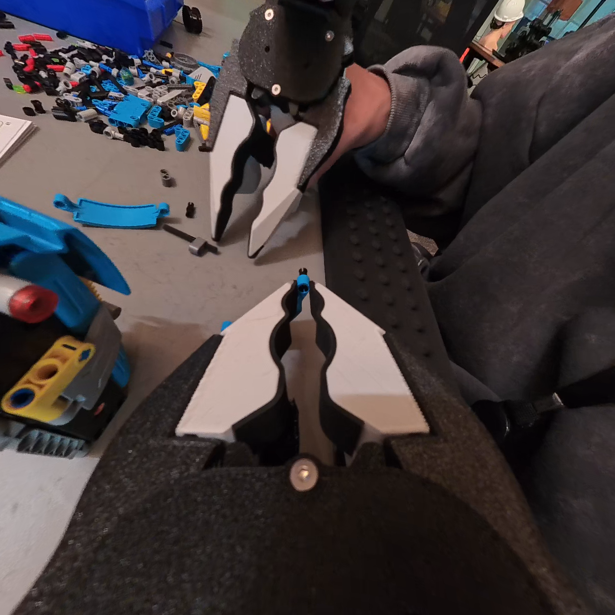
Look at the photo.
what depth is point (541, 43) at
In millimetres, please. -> Depth: 2290 millimetres.
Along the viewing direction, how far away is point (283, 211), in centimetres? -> Its depth is about 19.3 centimetres.
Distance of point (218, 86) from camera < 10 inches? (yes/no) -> Yes.
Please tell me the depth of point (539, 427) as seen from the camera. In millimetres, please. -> Around 156 millimetres.
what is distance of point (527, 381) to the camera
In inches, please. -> Estimated at 7.4 inches.
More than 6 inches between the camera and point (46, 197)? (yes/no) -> Yes.
